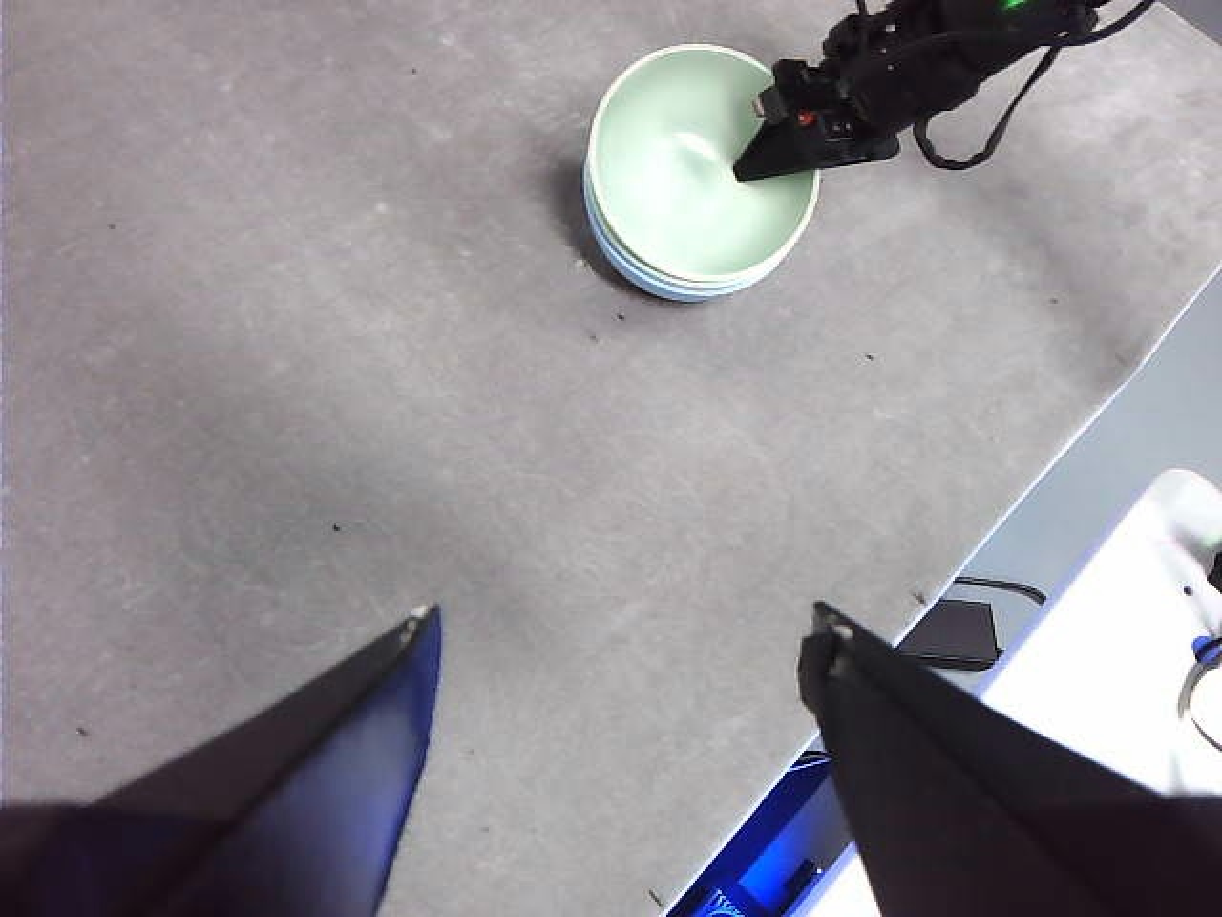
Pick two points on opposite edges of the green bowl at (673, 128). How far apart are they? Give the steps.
Physical size ≈ 13.9 cm
Edges: (646, 58), (745, 273)
Size in pixels = √((745 − 646)² + (273 − 58)²) = 237 px
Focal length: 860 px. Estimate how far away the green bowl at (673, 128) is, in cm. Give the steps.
Depth = focal length × physical size ÷ size in pixels = 860 × 13.9 ÷ 237 = 50.4 cm
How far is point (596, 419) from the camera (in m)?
0.525
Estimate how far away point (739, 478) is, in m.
0.524
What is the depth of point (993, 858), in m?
0.080
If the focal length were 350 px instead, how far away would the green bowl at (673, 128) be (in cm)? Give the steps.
Depth = focal length × physical size ÷ size in pixels = 350 × 13.9 ÷ 237 = 20.5 cm
